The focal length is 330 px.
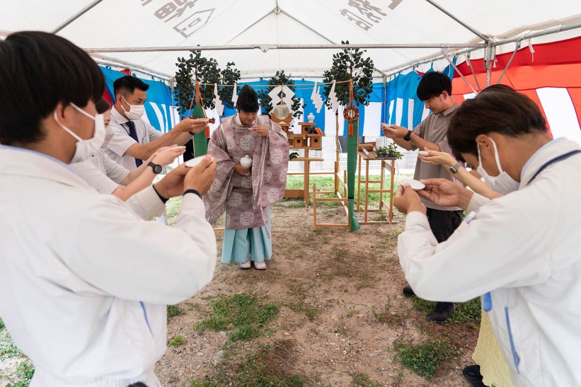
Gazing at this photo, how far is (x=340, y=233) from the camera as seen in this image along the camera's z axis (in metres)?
5.09

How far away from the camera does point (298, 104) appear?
626 cm

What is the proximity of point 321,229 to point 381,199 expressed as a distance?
144 centimetres

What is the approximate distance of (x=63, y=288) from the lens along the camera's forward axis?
78cm

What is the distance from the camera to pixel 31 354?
876mm

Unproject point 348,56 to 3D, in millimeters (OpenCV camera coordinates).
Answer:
(798, -1878, 4539)

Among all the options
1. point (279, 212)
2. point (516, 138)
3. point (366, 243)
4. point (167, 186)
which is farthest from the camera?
point (279, 212)

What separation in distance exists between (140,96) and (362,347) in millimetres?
2761

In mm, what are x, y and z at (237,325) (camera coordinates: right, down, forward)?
(-456, 1140, 2855)

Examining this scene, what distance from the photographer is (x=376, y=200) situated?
6863 mm

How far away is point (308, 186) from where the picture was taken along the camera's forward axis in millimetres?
6578

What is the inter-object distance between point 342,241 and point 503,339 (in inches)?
144

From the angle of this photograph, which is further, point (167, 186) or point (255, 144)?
point (255, 144)

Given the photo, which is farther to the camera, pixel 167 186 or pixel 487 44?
pixel 487 44

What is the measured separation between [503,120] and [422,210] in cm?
40

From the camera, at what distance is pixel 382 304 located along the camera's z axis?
3146mm

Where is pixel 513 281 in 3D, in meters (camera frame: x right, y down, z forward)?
(0.64, 0.25, 0.95)

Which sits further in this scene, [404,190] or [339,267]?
[339,267]

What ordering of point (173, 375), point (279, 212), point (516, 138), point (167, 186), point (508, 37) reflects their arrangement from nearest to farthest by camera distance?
point (516, 138), point (167, 186), point (173, 375), point (508, 37), point (279, 212)

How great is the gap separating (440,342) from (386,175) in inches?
266

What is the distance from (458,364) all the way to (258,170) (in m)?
2.50

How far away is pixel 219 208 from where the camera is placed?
12.4 feet

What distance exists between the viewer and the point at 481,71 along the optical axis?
4.45m
